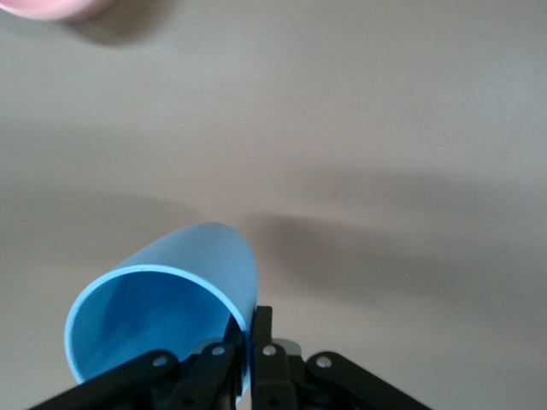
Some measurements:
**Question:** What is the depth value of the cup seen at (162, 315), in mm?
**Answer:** Close to 185 millimetres.

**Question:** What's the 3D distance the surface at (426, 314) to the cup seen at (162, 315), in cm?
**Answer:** It's about 27.5 centimetres.

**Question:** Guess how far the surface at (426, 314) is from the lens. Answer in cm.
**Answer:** The surface at (426, 314) sits about 34.1 centimetres away.

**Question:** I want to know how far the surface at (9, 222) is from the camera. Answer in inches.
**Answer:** Close to 13.8 inches.

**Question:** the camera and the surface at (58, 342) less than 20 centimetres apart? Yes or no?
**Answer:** no

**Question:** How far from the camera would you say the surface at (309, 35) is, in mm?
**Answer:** That's 278 millimetres.

